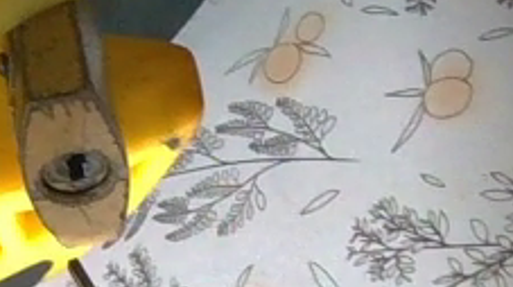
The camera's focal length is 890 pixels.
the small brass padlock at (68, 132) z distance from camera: 99 mm
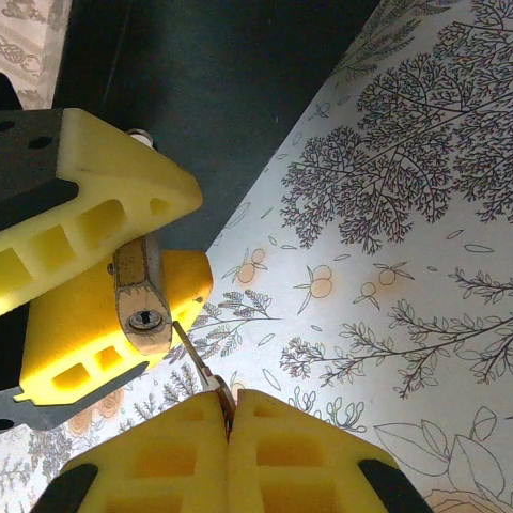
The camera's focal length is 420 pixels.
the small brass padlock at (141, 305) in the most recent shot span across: 11 mm
